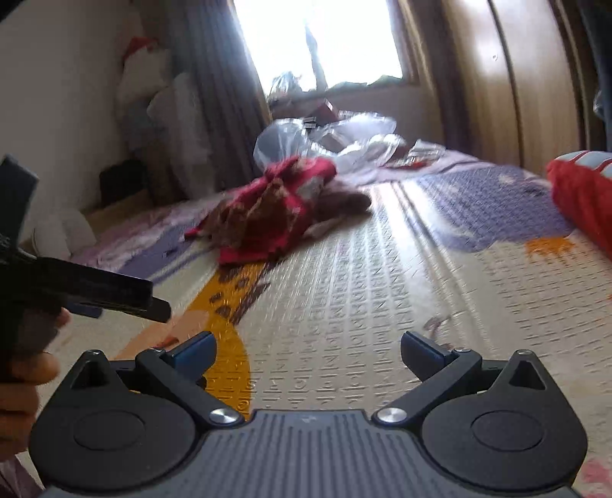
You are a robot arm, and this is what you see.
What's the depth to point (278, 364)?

About 27.4 cm

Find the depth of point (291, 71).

About 208.7 cm

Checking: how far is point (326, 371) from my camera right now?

About 25.1 cm

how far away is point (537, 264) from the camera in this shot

About 28.7 cm

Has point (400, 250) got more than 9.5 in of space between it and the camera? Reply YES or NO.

YES

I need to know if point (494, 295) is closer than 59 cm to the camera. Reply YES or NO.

YES

